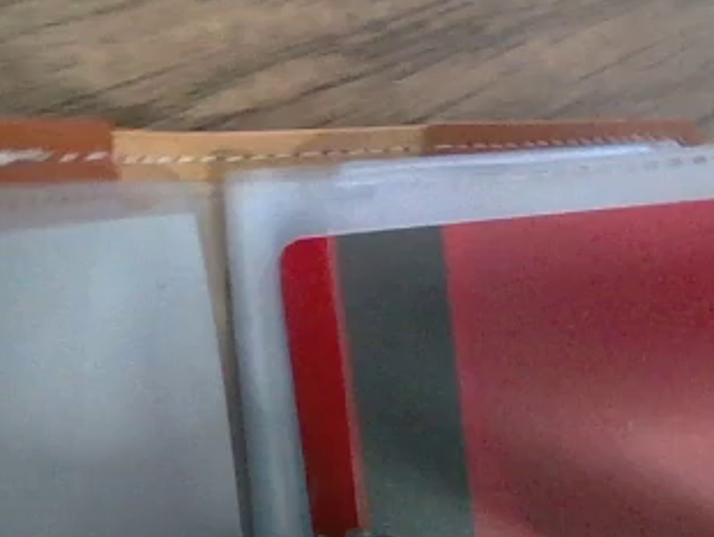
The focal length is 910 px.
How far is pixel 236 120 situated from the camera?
9.7 cm

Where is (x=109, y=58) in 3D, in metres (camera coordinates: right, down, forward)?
(-0.025, -0.021, 0.089)

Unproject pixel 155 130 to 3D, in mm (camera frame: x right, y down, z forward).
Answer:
(-21, -14, 92)

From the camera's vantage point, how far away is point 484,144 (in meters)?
0.120

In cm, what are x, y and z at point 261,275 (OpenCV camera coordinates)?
(-1.0, 0.1, 9.5)

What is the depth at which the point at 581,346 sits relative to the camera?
102 millimetres

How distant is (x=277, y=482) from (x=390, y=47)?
5.3 cm

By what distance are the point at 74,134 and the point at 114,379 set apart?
2.4 centimetres

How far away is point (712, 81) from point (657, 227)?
0.060 metres

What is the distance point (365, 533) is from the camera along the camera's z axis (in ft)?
0.301

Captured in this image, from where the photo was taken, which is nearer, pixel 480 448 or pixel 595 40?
pixel 480 448

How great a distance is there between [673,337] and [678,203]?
1.5 centimetres

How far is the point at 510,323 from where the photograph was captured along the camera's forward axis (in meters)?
0.101

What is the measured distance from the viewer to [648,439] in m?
0.103

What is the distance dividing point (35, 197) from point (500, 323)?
51 mm

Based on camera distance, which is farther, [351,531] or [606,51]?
[606,51]

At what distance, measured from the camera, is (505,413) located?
10.0cm

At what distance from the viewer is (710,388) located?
0.105 m

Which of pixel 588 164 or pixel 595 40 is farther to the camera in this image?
pixel 595 40

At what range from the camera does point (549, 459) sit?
10.1 centimetres

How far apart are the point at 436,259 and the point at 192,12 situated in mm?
37
